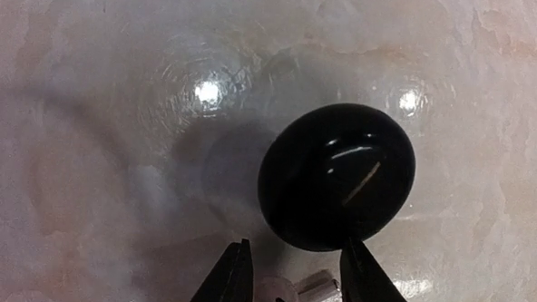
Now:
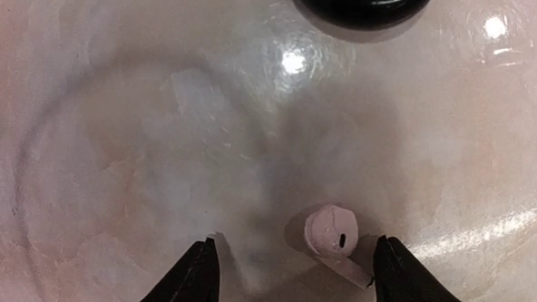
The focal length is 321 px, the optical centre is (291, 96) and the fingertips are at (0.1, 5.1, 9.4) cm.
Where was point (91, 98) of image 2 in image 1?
[40, 161]
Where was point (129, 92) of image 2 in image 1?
[81, 168]
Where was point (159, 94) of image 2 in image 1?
[112, 181]
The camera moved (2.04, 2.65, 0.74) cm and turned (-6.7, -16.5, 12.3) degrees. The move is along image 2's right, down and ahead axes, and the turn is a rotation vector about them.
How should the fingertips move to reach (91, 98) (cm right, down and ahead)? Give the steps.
Same point in image 1: (40, 161)
Lens distortion: too large to triangulate
Estimated depth ≈ 10.5 cm
Right of the camera ≈ -7.6 cm
Down from the camera ≈ 0.1 cm
From the fingertips = (right, down, depth) − fingertips = (-7.6, 0.1, 10.5) − (0.1, 5.1, 9.4) = (-7.7, -5.0, 1.1) cm
Between the fingers? no
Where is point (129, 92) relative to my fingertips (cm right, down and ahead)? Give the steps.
Same point in image 1: (81, 168)
Lens distortion: too large to triangulate
Estimated depth ≈ 10.4 cm
Right of the camera ≈ -5.7 cm
Down from the camera ≈ -0.2 cm
From the fingertips = (right, down, depth) − fingertips = (-5.7, -0.2, 10.4) − (0.1, 5.1, 9.4) = (-5.8, -5.3, 1.0) cm
Between the fingers? no
